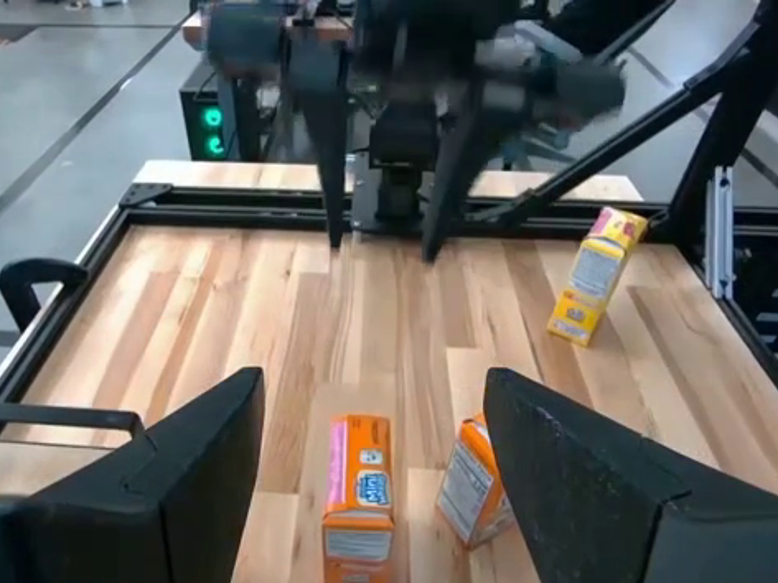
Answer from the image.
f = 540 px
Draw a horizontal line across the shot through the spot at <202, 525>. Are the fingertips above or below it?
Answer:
above
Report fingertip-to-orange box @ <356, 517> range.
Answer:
20.8 centimetres
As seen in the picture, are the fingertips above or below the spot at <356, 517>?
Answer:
above
